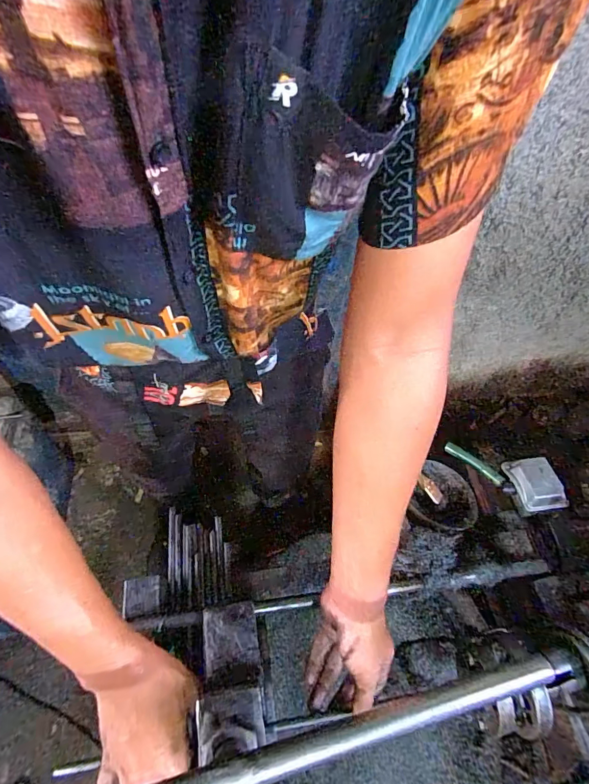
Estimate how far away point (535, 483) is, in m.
0.63
